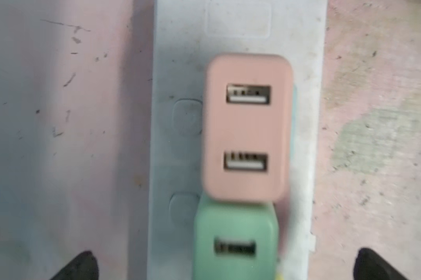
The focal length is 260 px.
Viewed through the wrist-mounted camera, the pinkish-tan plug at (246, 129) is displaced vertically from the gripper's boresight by 47 mm up.
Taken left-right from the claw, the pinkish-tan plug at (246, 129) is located 6 mm to the right.
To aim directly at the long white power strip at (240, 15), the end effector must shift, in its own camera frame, up.
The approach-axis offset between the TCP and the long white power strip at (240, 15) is 58 mm.
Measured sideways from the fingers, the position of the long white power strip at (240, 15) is 6 mm to the right.
